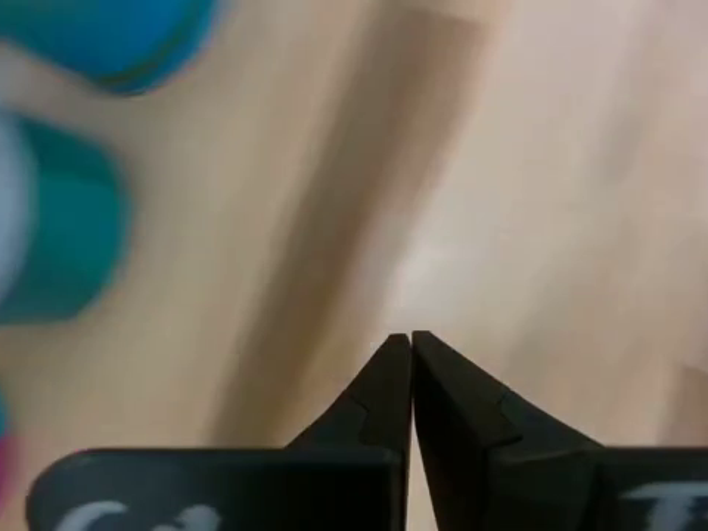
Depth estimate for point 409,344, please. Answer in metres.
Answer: Approximately 0.097m.
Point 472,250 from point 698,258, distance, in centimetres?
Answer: Approximately 6.9cm.
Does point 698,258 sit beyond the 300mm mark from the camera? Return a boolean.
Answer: False
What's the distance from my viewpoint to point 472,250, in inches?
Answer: Approximately 6.5in.
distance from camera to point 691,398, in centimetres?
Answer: Approximately 14.4cm.
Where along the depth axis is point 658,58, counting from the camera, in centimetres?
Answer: Approximately 15.2cm.
